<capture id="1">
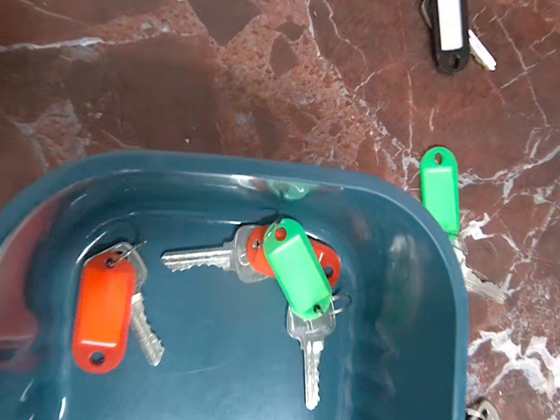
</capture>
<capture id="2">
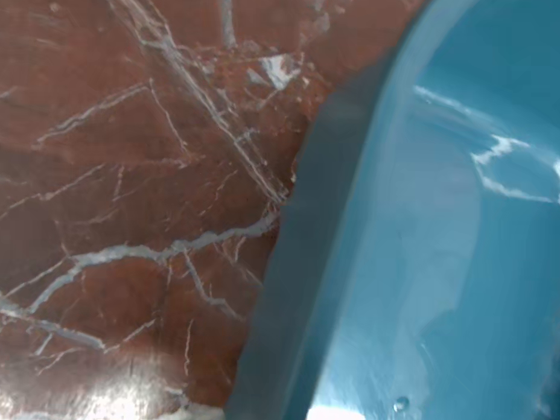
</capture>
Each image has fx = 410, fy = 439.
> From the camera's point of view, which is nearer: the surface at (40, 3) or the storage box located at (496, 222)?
the surface at (40, 3)
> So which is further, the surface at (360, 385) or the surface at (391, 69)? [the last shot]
the surface at (360, 385)
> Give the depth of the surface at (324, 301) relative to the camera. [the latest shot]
7.0 cm
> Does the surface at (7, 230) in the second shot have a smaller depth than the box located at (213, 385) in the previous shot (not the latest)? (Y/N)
Y
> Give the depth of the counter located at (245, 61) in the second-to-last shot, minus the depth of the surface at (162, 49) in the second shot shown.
7.6 cm
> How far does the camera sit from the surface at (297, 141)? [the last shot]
13.7 cm
